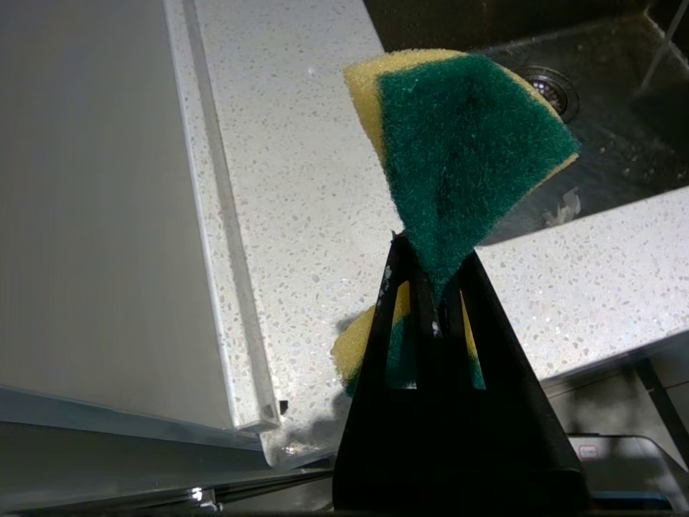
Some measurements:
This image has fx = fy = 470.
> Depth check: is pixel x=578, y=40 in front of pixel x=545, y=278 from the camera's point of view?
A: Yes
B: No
B: No
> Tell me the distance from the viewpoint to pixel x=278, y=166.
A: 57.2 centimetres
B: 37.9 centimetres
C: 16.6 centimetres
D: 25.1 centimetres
B: 37.9 centimetres
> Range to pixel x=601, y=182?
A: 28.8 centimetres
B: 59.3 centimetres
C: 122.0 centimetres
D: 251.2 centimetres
B: 59.3 centimetres
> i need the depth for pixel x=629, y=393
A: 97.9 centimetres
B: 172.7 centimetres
A: 97.9 centimetres
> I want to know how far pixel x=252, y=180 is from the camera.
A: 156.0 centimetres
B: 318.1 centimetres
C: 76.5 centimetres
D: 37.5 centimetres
D: 37.5 centimetres
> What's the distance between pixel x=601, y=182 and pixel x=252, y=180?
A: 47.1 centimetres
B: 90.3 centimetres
A: 47.1 centimetres
